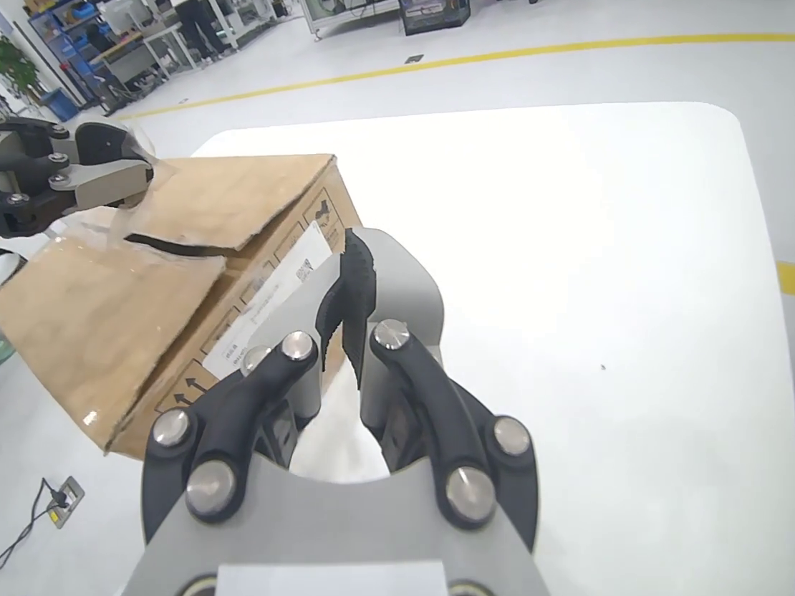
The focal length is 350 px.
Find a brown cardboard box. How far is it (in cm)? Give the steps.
Position in the image: (111, 314)
Edge pixels: (50, 393), (287, 156)
Size in the image = sqrt((287 - 50)^2 + (393 - 156)^2) = 335 px
True size ≈ 23.5 cm
Distance from the camera = focal length * true size / size in the image = 350 * 23.5 / 335 = 24.6 cm
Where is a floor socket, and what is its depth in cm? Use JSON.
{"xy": [74, 491], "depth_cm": 101.1}
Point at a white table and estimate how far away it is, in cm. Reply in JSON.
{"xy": [582, 248], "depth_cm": 32.5}
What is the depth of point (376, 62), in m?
2.594
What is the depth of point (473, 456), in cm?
6.1
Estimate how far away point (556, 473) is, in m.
0.221
